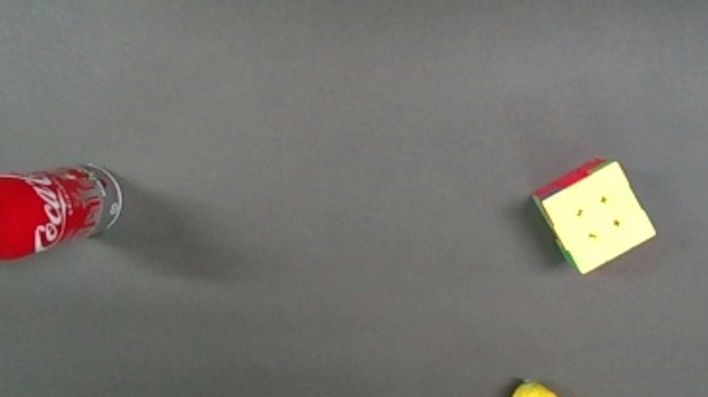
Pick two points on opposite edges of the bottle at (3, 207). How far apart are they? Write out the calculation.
Real span: about 4.7 cm
Opposite edges: (0, 176), (9, 259)
Span in pixels = sqrt((9 - 0)^2 + (259 - 176)^2) = 83 px
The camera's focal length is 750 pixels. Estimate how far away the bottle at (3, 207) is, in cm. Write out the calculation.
Depth = focal length * real span / span in pixels = 750 * 4.7 / 83 = 42.5 cm
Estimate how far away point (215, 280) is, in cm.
54.6
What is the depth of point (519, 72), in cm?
53.3
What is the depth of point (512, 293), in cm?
54.7
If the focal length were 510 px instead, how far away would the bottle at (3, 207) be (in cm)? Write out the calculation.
Depth = focal length * real span / span in pixels = 510 * 4.7 / 83 = 28.9 cm
